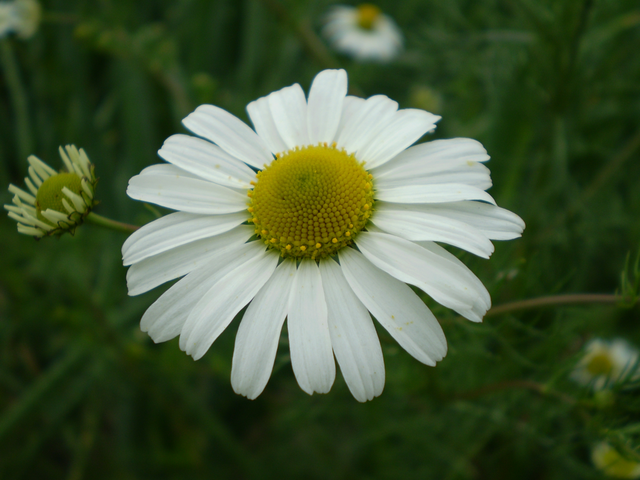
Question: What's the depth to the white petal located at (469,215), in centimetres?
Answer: Its depth is about 6.1 centimetres.

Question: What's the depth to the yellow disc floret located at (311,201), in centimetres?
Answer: Its depth is about 6.6 centimetres.

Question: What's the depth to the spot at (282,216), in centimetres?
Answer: Its depth is about 6.6 centimetres.

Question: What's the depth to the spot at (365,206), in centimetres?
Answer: Its depth is about 6.5 centimetres.

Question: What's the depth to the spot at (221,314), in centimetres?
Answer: Its depth is about 6.1 centimetres.

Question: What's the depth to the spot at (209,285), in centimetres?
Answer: Its depth is about 6.4 centimetres.

